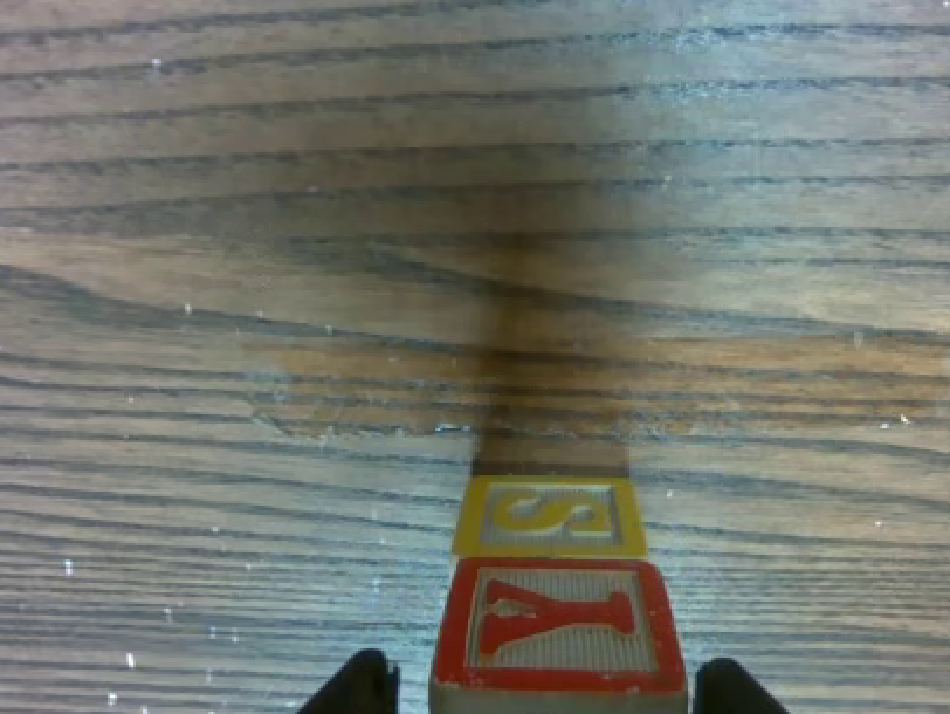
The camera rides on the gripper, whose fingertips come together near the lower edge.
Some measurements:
Robot: what's my move to the red-faced cube in my own frame, on all axes in centimeters?
Answer:
0.0 centimeters to the left, then 0.8 centimeters up, then 0.7 centimeters back.
